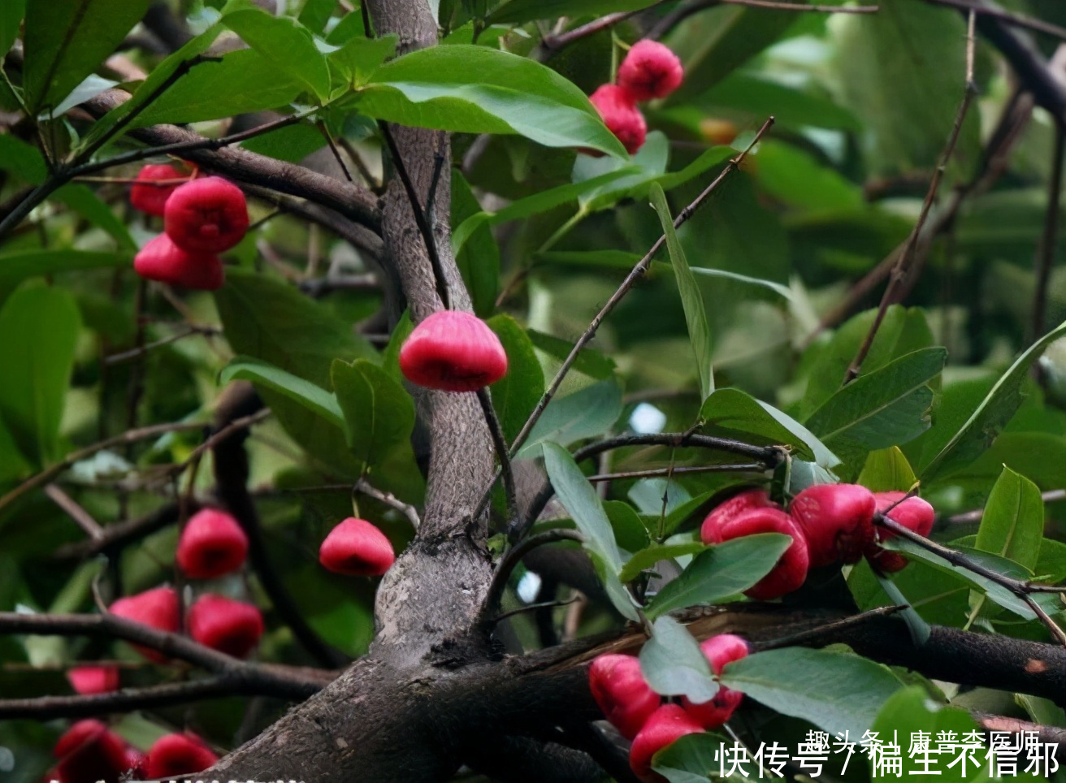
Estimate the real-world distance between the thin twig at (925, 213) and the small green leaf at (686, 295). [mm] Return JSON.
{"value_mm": 203}

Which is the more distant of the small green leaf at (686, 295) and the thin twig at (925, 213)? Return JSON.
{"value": "thin twig"}

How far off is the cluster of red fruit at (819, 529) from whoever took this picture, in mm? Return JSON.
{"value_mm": 775}

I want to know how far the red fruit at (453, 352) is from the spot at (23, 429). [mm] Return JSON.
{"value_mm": 549}

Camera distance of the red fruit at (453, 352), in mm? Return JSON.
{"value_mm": 775}

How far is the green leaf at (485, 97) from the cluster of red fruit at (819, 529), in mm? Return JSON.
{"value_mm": 236}

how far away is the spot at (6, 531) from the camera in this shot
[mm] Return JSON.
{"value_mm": 1305}

